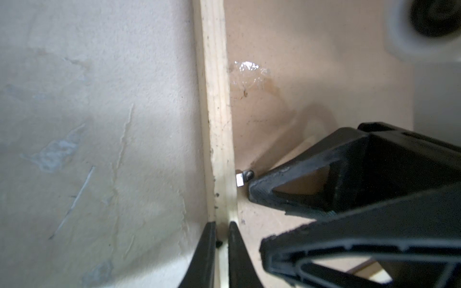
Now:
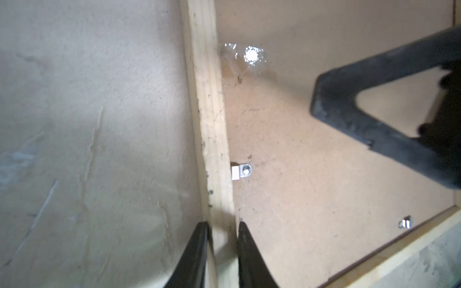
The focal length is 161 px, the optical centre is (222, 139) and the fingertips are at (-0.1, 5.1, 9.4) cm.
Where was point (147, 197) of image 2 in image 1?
[168, 185]
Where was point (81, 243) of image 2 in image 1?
[112, 223]
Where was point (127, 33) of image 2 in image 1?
[155, 39]
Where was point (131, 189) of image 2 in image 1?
[155, 177]
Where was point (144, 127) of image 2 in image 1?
[167, 123]
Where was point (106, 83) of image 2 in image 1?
[137, 83]
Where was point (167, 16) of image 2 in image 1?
[189, 25]
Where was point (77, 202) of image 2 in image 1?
[110, 186]
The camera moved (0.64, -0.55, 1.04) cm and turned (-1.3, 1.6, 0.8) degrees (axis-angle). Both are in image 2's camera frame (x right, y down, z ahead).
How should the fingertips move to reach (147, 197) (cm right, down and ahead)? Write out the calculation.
Same point in image 1: (168, 185)
Lens distortion: small
Without the rotation = (168, 185) rotated by (1.3, -1.6, -0.8) degrees = (164, 182)
Disparity in x = 164 − 147 = 17 px
Pixels from centre = 164 − 222 = -58 px
Depth = (focal length × move right − pixels from centre × move ahead) ÷ disparity = (161 × 0.64 − (-58) × 1.04) ÷ 17 = (103.04 − (-60.32)) ÷ 17 = 163.36 ÷ 17 = 9.6 cm
Right of the camera ≈ -4.5 cm
Down from the camera ≈ 3.2 cm
Offset = (right, down, depth) − fingertips = (-4.5, 3.2, 9.6) − (-0.1, 5.1, 9.4) = (-4.4, -1.9, 0.2) cm
If I closed now, would that point be between the fingertips? maybe
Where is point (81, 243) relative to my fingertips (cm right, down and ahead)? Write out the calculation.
Same point in image 1: (112, 223)
Lens distortion: small
Without the rotation = (112, 223) rotated by (1.3, -1.6, -0.8) degrees = (108, 222)
Disparity in x = 108 − 81 = 27 px
Pixels from centre = 108 − 222 = -114 px
Depth = (focal length × move right − pixels from centre × move ahead) ÷ disparity = (161 × 0.64 − (-114) × 1.04) ÷ 27 = (103.04 − (-118.56)) ÷ 27 = 221.6 ÷ 27 = 8.2 cm
Right of the camera ≈ -7.2 cm
Down from the camera ≈ 5.0 cm
Offset = (right, down, depth) − fingertips = (-7.2, 5.0, 8.2) − (-0.1, 5.1, 9.4) = (-7.1, -0.1, -1.2) cm
If I closed now, would that point be between the fingertips? no
